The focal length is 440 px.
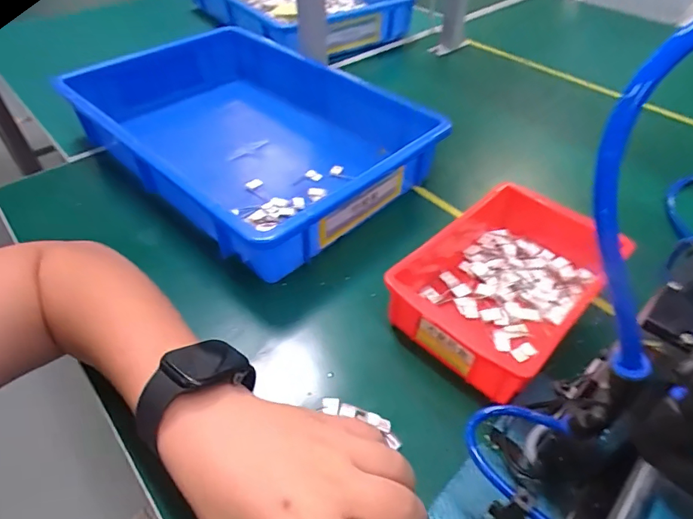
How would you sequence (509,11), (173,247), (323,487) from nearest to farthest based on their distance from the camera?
(323,487) → (173,247) → (509,11)

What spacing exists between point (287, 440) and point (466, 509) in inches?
5.08

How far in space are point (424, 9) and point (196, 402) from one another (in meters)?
0.864

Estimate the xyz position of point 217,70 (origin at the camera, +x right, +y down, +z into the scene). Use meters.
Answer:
(-0.190, -0.278, 0.651)

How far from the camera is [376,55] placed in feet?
2.626

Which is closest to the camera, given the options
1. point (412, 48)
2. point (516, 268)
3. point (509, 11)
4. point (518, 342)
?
point (518, 342)

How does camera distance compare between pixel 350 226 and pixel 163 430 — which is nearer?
pixel 163 430

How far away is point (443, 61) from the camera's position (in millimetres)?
847

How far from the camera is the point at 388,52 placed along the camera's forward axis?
31.99 inches

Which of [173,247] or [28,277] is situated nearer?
[28,277]

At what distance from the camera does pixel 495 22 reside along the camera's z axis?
101.6 cm

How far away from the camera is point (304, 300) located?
0.417 metres

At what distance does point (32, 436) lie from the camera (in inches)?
35.76

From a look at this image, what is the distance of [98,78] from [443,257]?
18.55 inches

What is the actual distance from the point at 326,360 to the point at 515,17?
3.298 feet

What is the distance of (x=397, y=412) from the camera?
34.7 centimetres

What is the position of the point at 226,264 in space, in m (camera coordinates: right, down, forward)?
(-0.119, 0.005, 0.442)

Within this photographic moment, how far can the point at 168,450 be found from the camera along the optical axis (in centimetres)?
23.9

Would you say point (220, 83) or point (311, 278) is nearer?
point (311, 278)

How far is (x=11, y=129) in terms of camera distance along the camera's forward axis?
41.79 inches

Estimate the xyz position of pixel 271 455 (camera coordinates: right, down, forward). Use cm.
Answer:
(-4.1, 10.7, 24.2)

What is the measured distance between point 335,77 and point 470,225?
0.279 meters

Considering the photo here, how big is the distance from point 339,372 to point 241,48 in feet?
1.710
